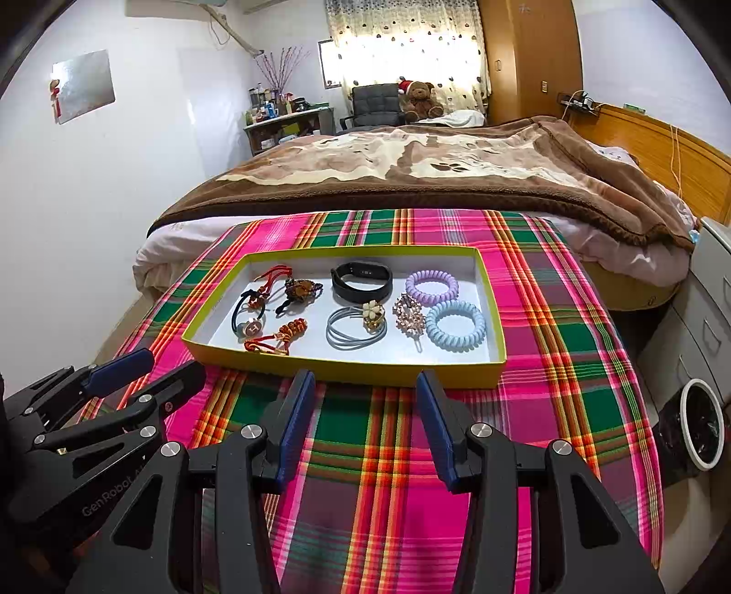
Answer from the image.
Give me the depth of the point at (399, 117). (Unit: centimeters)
197.0 cm.
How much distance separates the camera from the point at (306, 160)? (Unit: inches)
39.4 in.
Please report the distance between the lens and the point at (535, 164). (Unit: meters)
0.863 m.
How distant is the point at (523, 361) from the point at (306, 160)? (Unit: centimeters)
107.7 cm.
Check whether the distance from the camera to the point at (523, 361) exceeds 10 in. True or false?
False.
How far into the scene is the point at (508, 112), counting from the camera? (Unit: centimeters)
149.1 cm.
